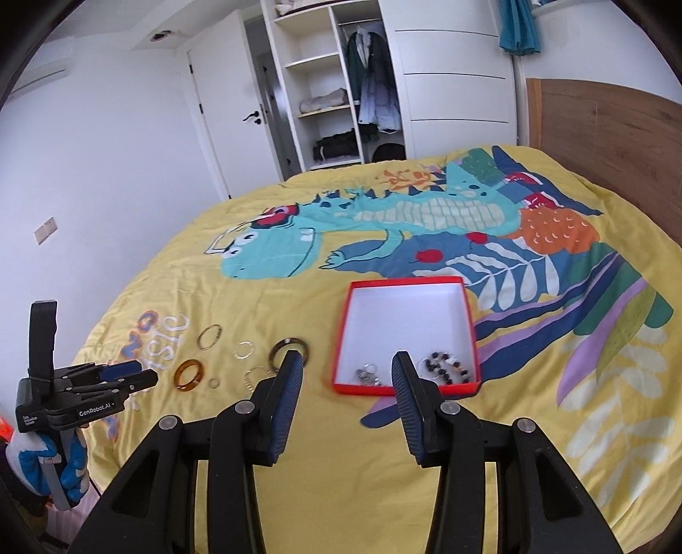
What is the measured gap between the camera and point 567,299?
0.36 m

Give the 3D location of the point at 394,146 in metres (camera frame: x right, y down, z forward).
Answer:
(0.366, -1.115, 1.790)

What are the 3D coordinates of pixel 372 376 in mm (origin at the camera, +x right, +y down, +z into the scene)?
(38, 128, 377)

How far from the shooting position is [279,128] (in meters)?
1.73

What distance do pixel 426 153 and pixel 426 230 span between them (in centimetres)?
104.1

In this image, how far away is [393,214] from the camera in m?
0.74

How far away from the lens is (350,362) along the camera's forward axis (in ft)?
1.33

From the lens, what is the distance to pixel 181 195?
6.089ft

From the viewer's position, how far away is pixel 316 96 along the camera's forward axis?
163.0 centimetres

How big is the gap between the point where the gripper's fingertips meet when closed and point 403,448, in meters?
0.23

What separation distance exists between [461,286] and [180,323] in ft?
2.08

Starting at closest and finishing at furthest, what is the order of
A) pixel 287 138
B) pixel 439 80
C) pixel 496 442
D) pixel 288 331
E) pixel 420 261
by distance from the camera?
pixel 496 442 → pixel 288 331 → pixel 420 261 → pixel 439 80 → pixel 287 138

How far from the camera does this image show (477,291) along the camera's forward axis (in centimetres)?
45.1

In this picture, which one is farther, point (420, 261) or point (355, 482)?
point (420, 261)

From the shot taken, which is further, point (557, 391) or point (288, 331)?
point (288, 331)

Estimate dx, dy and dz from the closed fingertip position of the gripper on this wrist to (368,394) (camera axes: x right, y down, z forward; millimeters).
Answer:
(29, 111, 223)

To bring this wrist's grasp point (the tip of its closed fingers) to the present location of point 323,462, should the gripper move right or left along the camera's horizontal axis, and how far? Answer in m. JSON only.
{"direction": "left", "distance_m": 0.031}

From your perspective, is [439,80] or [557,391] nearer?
[557,391]

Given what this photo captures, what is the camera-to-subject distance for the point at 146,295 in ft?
2.33

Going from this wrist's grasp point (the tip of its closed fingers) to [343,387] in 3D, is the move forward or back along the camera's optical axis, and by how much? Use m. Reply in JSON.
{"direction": "forward", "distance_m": 0.219}

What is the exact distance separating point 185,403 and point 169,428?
17.09 inches

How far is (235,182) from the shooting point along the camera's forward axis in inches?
85.75

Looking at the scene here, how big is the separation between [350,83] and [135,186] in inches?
65.72

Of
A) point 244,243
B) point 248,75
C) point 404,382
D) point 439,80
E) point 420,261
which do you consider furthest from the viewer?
point 248,75

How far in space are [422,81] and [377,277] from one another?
1.33 meters

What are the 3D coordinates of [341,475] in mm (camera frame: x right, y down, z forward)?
(-7, 231, 271)

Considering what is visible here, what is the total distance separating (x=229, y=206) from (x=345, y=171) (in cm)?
61.8
